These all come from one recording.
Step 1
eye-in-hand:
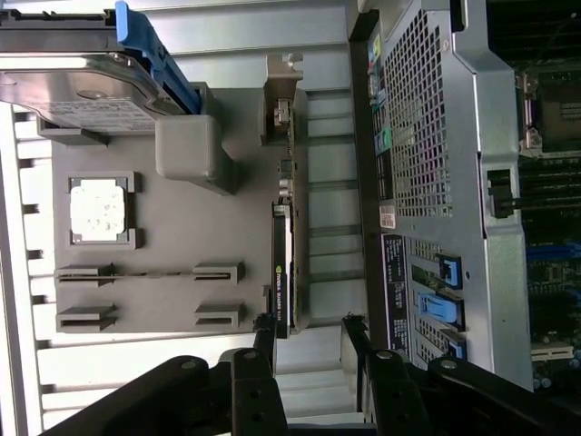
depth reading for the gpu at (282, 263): 23.2 centimeters.
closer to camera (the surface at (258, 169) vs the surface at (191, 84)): The surface at (191, 84).
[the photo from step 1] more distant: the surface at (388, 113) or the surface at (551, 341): The surface at (551, 341).
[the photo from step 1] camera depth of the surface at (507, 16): 28.9 centimeters.
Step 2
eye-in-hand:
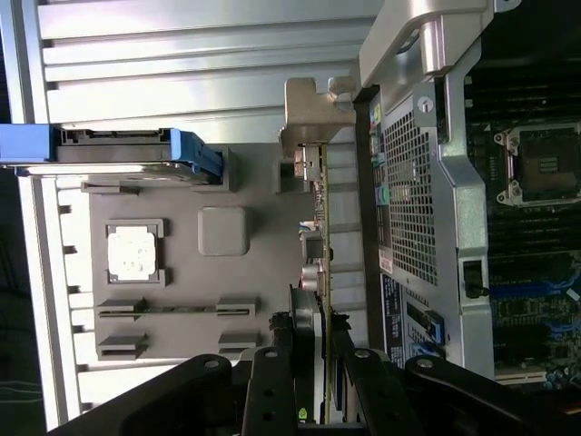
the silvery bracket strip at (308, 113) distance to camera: 12.6 centimeters.
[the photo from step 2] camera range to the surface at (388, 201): 29.8 centimeters.
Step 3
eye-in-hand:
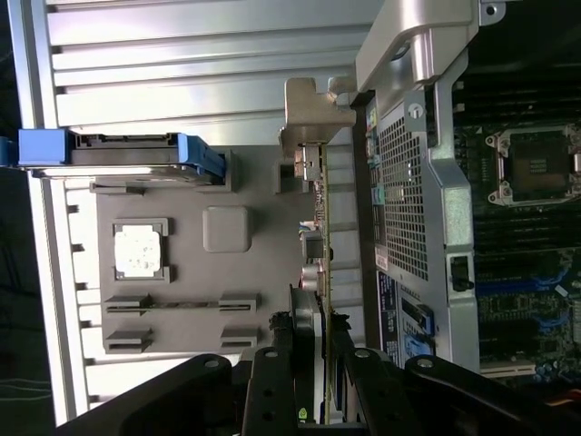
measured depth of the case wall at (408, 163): 24.5 centimeters.
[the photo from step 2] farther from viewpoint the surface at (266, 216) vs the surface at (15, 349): The surface at (15, 349).
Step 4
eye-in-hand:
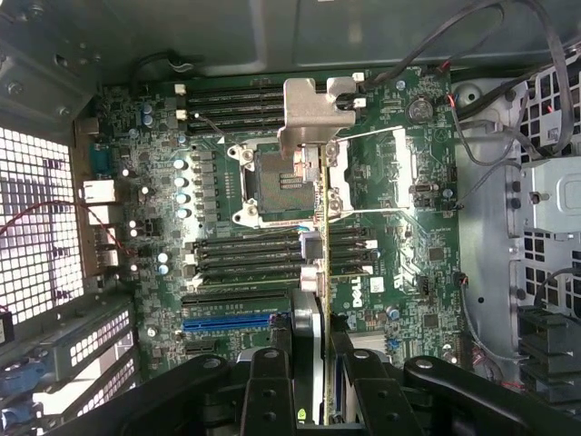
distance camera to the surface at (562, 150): 25.2 centimeters.
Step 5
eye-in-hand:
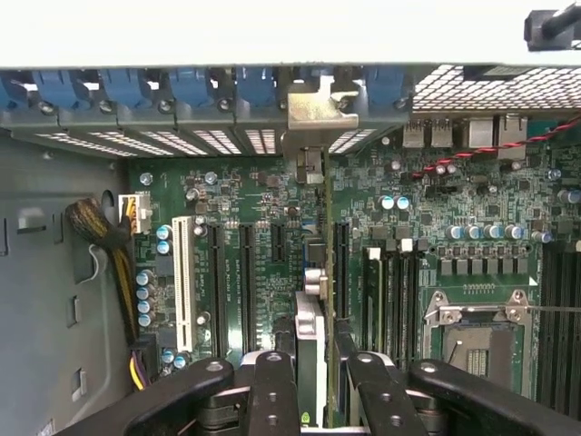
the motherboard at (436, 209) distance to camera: 23.7 centimeters.
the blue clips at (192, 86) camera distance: 11.0 centimeters.
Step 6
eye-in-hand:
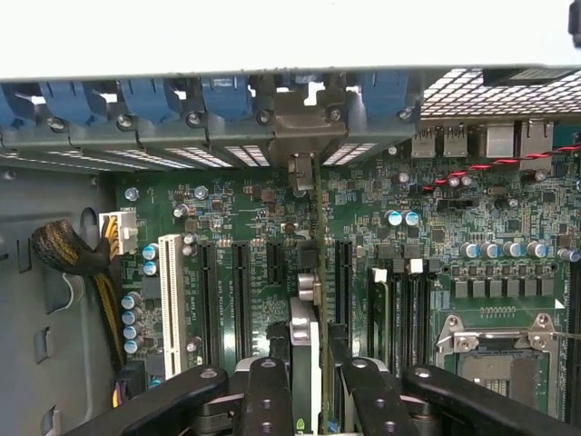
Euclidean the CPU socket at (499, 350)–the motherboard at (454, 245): 7.1 centimeters.
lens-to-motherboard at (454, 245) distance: 21.4 centimeters.
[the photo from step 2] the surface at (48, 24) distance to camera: 34.3 centimeters.
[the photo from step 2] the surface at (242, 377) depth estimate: 10.2 centimeters.
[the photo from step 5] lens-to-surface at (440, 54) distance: 8.3 centimeters.
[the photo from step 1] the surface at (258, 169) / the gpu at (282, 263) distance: 10.5 centimeters.
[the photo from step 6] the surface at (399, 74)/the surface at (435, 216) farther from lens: The surface at (435, 216).
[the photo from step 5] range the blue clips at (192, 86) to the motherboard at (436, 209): 18.3 centimeters.
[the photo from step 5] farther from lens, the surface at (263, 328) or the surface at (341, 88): The surface at (263, 328).
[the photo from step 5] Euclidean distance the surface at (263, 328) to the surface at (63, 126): 16.7 centimeters.
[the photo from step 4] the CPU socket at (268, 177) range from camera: 30.1 centimeters.
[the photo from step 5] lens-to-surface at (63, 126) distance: 12.3 centimeters.
